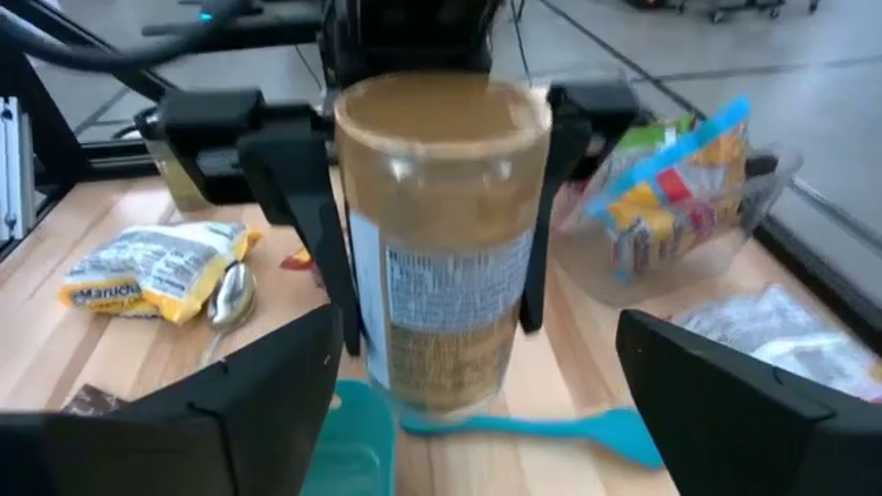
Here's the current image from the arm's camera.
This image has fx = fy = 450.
Input: Is the jar near (440, 241) inside 0.01 meters of the manipulator's finger tips?
Output: No
